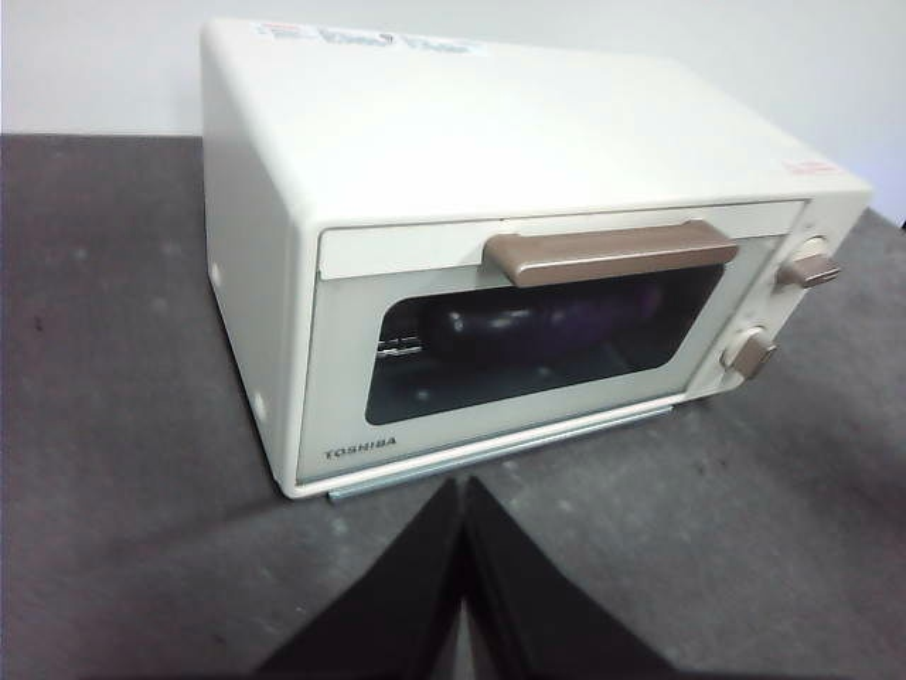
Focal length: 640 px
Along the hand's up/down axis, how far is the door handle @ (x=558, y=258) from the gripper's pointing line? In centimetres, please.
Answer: up by 0.7
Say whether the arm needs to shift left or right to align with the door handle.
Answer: right
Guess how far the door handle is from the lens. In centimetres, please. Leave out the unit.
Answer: 27.9
